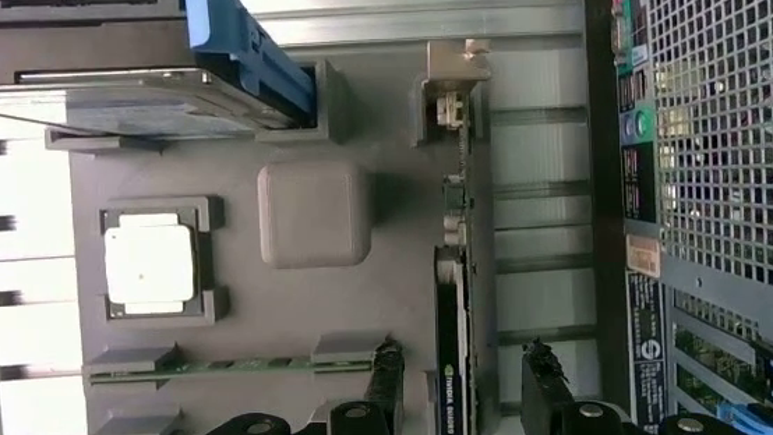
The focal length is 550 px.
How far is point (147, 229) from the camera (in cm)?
26.8
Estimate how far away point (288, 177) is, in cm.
14.7
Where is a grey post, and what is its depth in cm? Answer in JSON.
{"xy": [316, 214], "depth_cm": 14.7}
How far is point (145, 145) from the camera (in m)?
0.270
